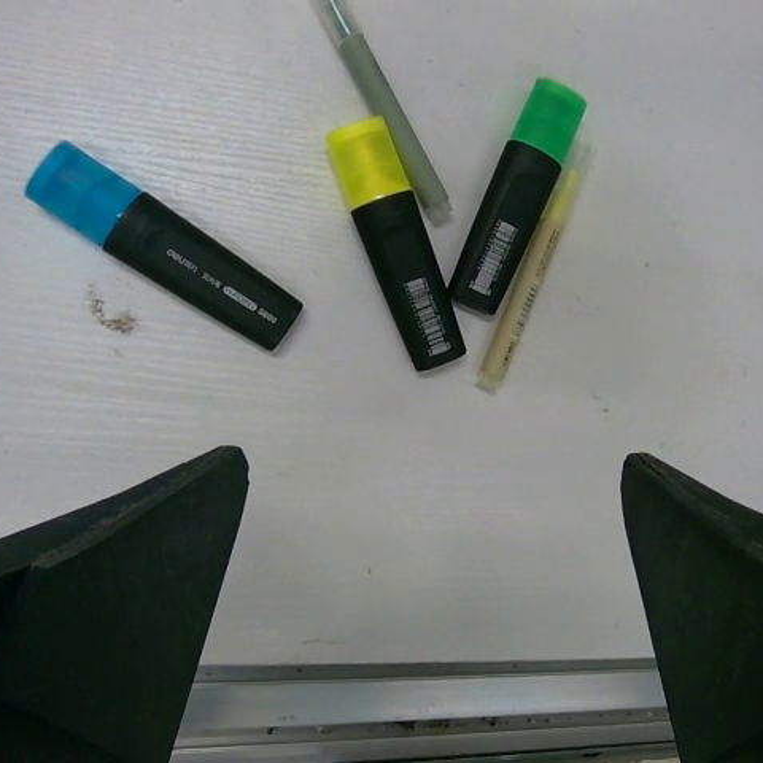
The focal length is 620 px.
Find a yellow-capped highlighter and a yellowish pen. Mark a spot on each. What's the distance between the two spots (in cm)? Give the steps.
Yellow-capped highlighter: pixel (380, 197), depth: about 25.2 cm
Yellowish pen: pixel (511, 329), depth: about 27.3 cm
Gap across the image: about 7.5 cm
Depth gap = 27.3 - 25.2 = 2.1 cm
Total distance = sqrt(gap across the image^2 + depth gap^2) = sqrt(7.5^2 + 2.1^2) = 7.8 cm
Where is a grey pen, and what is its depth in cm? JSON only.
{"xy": [340, 24], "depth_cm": 25.4}
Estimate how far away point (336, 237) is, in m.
0.262
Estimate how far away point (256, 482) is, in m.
0.258
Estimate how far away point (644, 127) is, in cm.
29.6
